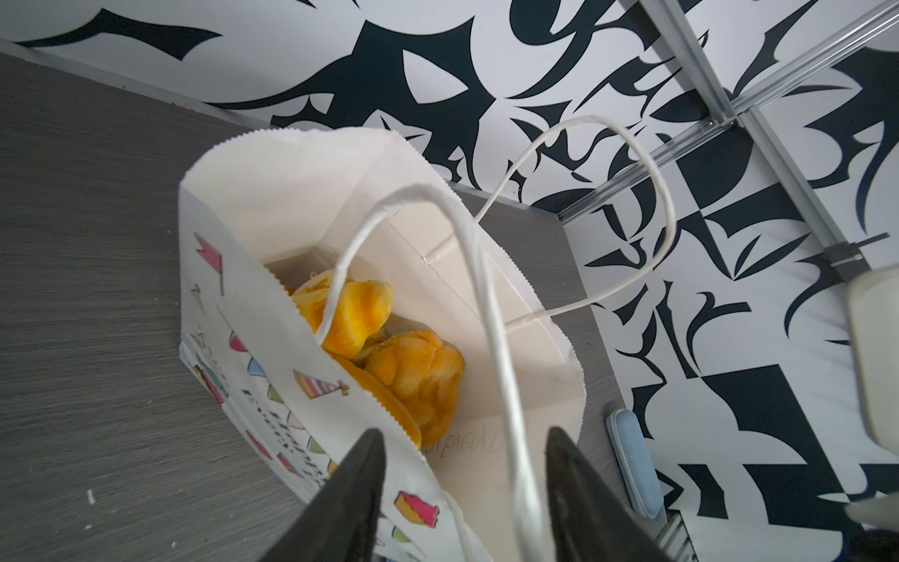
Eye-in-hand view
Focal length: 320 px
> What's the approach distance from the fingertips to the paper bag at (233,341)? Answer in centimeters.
6.3cm
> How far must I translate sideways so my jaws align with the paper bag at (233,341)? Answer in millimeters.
left 108mm
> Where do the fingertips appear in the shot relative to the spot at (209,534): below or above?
above
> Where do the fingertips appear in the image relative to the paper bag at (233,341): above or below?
below
